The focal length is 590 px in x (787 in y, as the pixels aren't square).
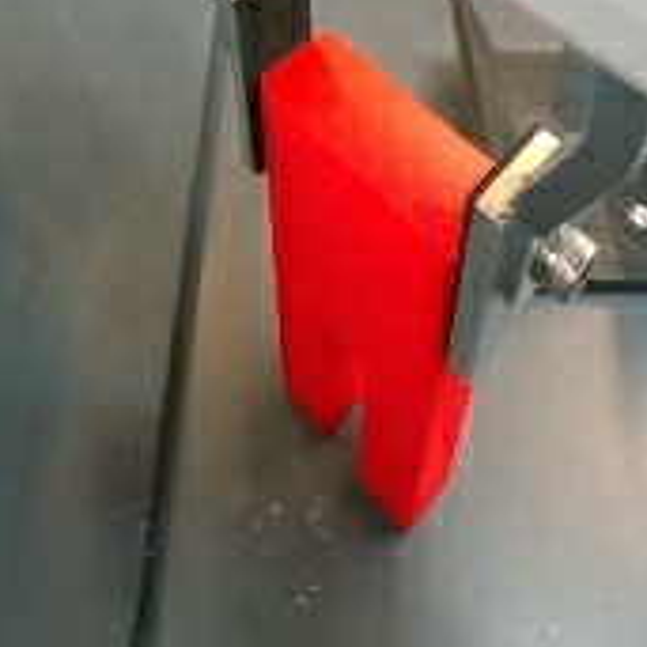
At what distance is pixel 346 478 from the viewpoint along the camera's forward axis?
0.682ft

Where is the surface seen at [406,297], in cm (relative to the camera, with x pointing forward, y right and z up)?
(14.0, 2.0, 0.5)

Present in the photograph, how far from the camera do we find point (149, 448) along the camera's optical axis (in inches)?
7.84

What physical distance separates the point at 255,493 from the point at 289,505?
0.040ft

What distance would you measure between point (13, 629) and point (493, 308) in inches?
5.27

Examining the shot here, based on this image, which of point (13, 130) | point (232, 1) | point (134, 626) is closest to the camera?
point (232, 1)

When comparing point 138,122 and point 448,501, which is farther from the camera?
point 138,122

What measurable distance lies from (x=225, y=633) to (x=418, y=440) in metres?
0.077

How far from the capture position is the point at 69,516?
17.1cm

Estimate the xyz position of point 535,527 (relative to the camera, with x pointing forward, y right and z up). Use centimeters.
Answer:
(19.9, 7.3, -5.3)

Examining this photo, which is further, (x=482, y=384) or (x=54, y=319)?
(x=482, y=384)

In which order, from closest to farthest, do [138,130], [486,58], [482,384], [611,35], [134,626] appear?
[611,35] < [134,626] < [482,384] < [138,130] < [486,58]

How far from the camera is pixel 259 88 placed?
0.156 m

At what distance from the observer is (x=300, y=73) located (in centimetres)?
15.0

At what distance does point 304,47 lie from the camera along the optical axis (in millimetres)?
155

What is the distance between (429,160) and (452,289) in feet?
0.079

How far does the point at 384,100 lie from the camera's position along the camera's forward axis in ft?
0.477

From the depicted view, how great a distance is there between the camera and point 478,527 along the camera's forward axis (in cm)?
19.9

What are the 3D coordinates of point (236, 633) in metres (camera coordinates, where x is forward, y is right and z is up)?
(0.184, -0.027, -0.073)

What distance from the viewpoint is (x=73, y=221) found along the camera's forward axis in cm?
20.8

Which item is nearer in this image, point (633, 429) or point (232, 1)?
point (232, 1)

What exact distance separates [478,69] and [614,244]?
82mm

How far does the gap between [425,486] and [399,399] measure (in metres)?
0.032
